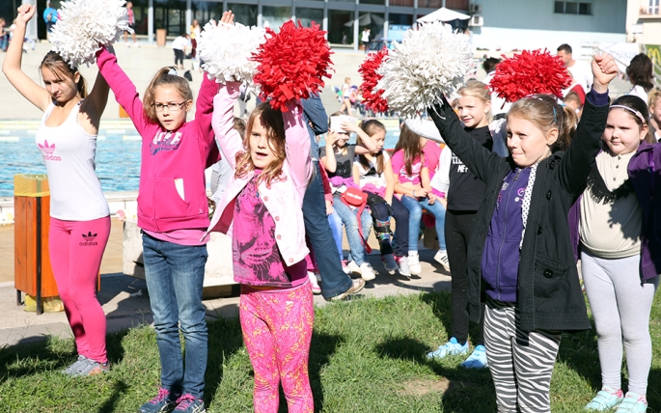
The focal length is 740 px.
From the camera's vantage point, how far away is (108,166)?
1860 centimetres

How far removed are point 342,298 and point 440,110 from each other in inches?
138

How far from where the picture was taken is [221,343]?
539 centimetres

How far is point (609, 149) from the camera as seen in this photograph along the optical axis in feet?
14.6

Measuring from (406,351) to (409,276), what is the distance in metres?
2.56

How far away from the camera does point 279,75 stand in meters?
3.15

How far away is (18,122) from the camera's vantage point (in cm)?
2393

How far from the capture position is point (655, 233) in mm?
4335

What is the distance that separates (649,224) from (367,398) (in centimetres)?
200

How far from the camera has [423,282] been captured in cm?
784

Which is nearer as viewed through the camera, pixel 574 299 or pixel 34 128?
pixel 574 299

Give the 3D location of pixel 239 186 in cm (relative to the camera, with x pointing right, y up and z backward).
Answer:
(-46, 10, -373)

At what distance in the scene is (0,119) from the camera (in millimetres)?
26347

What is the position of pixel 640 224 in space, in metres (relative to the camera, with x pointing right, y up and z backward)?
(1.85, -0.11, -4.39)

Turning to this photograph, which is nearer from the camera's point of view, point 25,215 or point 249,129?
point 249,129

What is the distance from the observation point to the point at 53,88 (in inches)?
190

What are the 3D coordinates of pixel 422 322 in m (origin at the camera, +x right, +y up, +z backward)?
(0.76, -0.97, -6.11)

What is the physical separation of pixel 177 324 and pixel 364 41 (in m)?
38.1

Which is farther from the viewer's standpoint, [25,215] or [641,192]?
[25,215]

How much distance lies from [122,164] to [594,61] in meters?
17.1

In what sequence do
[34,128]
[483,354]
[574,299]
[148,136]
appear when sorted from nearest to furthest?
[574,299] → [148,136] → [483,354] → [34,128]

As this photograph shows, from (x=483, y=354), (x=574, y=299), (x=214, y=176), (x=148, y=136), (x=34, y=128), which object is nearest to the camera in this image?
(x=574, y=299)

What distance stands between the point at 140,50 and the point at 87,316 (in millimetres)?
30372
